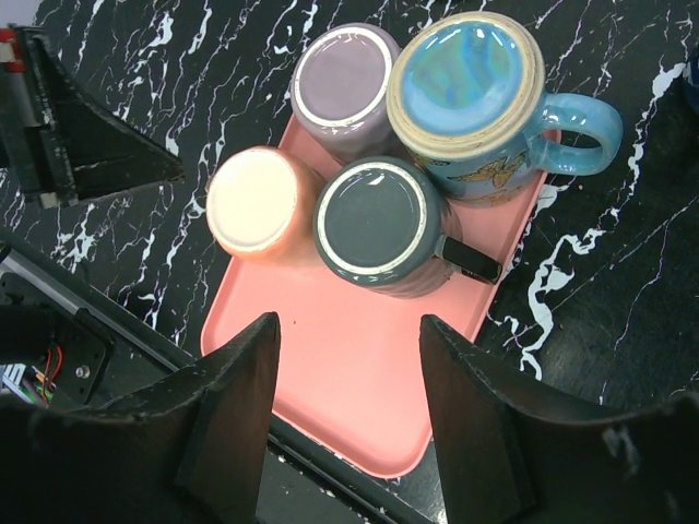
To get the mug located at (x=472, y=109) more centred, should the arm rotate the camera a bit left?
No
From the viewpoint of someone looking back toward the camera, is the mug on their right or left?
Left
